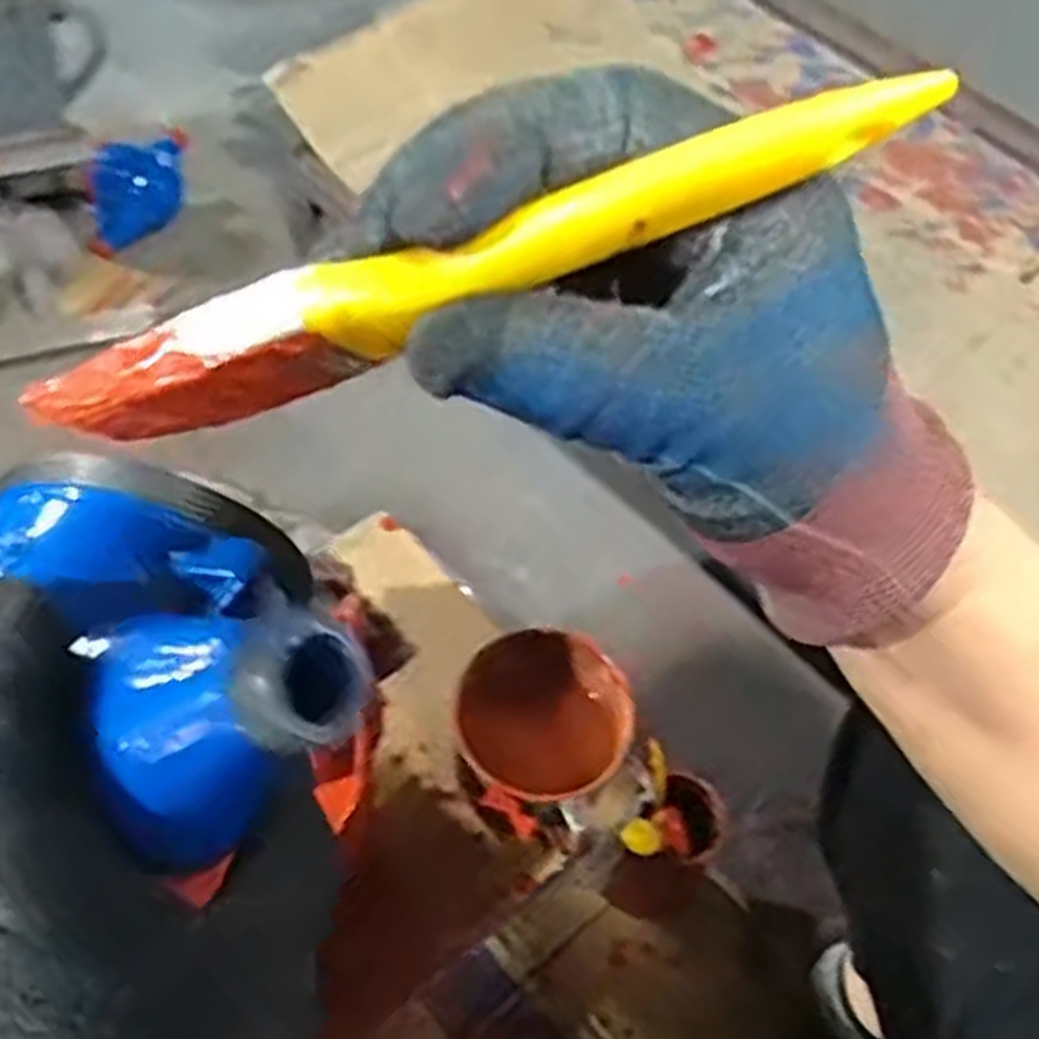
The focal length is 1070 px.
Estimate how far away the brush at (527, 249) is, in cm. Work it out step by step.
Edge pixels: (61, 426), (953, 72)
Physical span across the view ≈ 17.7 cm
Span in pixels = √((953 - 61)² + (426 - 72)²) = 960 px
Depth = focal length × physical span / span in pixels = 1070 × 17.7 / 960 = 19.7 cm
